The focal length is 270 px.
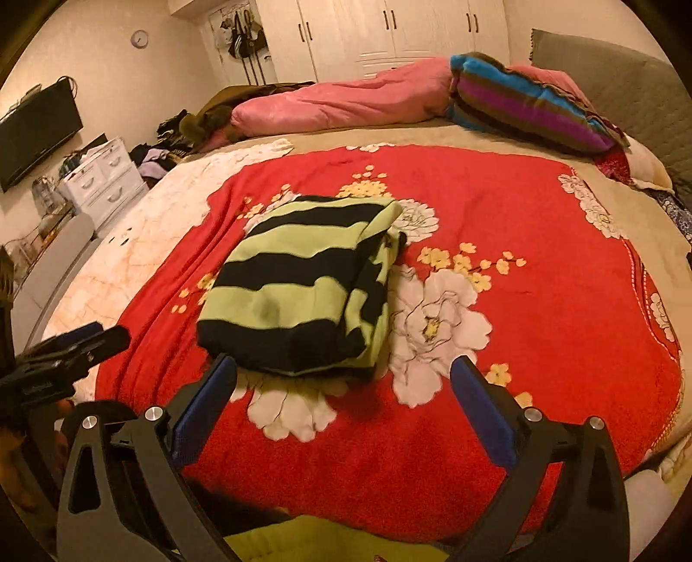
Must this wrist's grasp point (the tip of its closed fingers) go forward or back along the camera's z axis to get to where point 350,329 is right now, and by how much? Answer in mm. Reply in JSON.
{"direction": "forward", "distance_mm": 59}

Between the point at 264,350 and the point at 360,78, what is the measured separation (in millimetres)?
2710

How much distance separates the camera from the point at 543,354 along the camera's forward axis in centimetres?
19.5

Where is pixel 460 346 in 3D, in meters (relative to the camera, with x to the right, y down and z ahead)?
(0.108, 0.058, 0.223)

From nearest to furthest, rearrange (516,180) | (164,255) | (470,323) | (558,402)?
(558,402) → (470,323) → (516,180) → (164,255)

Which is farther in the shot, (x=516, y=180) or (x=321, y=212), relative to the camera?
(x=516, y=180)

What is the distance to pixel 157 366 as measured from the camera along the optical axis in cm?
27.0

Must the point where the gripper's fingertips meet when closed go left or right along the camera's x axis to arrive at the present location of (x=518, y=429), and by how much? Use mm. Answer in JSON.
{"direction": "right", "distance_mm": 53}

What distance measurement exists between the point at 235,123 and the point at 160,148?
1.156 m

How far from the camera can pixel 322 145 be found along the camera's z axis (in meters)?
0.711

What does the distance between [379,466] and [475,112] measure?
2.852 ft

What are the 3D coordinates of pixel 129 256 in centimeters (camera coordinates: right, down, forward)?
(-53.5, -6.9, 50.0)

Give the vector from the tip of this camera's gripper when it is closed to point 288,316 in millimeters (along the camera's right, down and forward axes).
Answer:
(-47, -10, 82)

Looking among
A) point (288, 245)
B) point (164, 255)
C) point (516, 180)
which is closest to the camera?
point (288, 245)

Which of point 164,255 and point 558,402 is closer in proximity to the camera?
point 558,402

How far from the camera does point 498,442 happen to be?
63mm

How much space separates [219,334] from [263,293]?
61 millimetres

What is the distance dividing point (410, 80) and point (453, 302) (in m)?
0.803

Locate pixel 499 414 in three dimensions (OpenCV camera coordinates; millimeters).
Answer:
(51, 42, 68)

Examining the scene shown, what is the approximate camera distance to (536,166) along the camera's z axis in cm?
43.7

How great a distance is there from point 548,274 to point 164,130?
8.931ft

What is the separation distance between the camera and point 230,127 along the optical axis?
958 millimetres

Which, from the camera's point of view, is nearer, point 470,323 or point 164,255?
point 470,323

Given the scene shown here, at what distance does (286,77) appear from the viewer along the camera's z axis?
2.011 m

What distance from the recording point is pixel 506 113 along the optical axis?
1.731 feet

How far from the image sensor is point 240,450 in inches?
7.80

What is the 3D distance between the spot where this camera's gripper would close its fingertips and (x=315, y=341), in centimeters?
5.8
